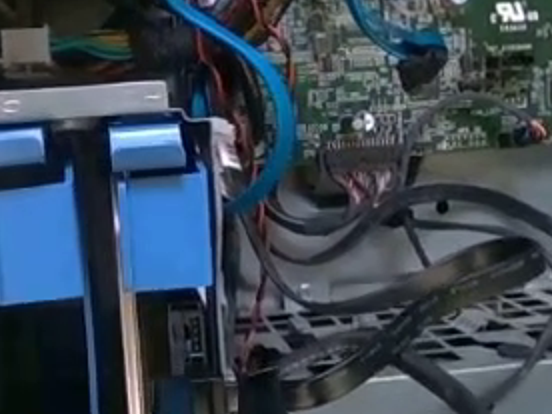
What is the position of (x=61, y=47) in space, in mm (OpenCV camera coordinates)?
(-64, -48, 230)

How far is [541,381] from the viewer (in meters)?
0.271

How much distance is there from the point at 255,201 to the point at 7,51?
84 mm

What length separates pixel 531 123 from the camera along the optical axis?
1.085ft

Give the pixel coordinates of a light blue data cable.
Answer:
[281,109]

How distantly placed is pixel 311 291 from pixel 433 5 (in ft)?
0.415

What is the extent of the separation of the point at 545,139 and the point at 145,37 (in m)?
0.182

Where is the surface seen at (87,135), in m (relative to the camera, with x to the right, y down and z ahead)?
(-0.045, -0.017, 0.183)

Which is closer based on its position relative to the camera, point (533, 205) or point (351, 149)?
point (351, 149)

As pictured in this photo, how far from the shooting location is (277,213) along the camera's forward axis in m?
0.324

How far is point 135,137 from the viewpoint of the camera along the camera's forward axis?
174mm

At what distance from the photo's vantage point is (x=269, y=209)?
32.3 cm

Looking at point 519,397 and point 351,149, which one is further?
point 351,149

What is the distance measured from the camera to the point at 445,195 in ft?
1.139

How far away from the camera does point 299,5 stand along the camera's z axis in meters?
0.319

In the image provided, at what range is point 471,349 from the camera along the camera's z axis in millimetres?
285

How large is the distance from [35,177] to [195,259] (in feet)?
0.136
